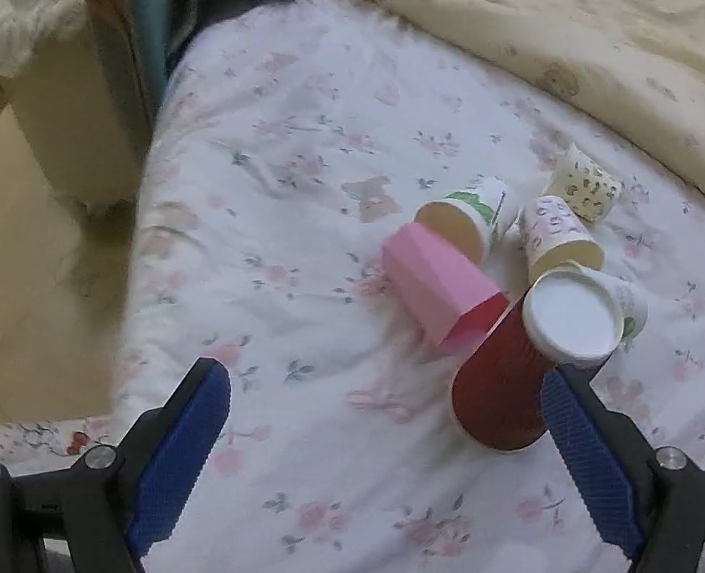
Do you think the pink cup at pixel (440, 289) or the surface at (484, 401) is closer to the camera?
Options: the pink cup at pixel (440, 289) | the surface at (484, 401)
the surface at (484, 401)
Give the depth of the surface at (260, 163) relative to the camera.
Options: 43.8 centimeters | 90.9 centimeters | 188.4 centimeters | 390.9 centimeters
43.8 centimeters
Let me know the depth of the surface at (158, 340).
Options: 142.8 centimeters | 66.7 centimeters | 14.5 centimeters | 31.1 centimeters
31.1 centimeters
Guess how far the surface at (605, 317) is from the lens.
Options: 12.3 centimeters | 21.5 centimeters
21.5 centimeters
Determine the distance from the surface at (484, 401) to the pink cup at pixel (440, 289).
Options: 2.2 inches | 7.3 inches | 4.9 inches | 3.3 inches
3.3 inches
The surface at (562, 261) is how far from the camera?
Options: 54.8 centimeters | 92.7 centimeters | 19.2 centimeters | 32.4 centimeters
32.4 centimeters
